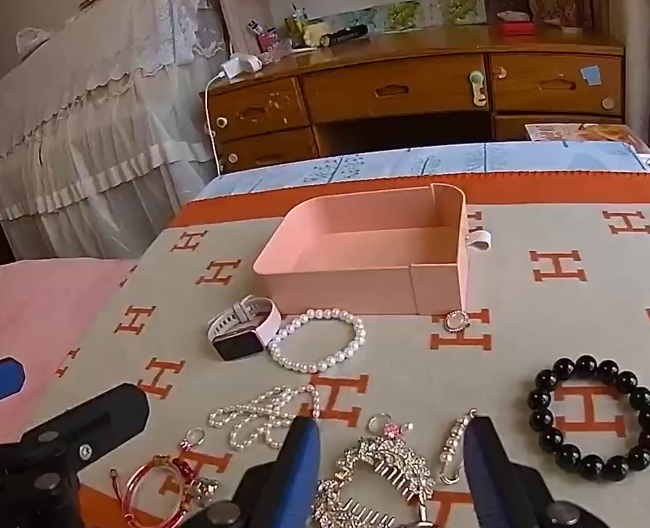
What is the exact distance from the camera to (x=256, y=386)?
33.6cm

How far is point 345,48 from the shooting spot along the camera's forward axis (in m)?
1.295

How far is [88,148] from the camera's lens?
146.0cm

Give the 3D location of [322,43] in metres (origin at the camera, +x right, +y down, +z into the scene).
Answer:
(-0.031, -0.774, 1.421)

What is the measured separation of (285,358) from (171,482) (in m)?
0.133

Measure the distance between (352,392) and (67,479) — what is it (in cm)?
23.5

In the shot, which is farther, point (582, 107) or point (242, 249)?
point (582, 107)

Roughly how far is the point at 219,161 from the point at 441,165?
1.007 metres

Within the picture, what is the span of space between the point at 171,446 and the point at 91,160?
4.925ft

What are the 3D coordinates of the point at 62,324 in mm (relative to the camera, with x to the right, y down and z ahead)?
(-543, 106, 793)

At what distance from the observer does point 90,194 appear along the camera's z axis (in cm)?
155.3

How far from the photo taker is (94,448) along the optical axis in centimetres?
12.2

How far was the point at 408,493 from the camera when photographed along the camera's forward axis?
0.749 feet

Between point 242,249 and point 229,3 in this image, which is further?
point 229,3

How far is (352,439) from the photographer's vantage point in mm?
272

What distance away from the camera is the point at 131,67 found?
1.328 metres

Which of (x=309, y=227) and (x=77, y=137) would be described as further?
(x=77, y=137)

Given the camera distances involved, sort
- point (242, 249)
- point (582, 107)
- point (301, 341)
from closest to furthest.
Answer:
1. point (301, 341)
2. point (242, 249)
3. point (582, 107)

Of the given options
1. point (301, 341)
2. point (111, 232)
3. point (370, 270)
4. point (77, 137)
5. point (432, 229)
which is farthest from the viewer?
point (111, 232)

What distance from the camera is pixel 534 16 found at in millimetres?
1152

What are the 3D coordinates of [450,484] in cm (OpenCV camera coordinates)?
(7.0, 12.7, 22.6)

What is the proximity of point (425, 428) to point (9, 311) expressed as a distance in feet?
3.673

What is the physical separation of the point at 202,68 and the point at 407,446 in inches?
57.99
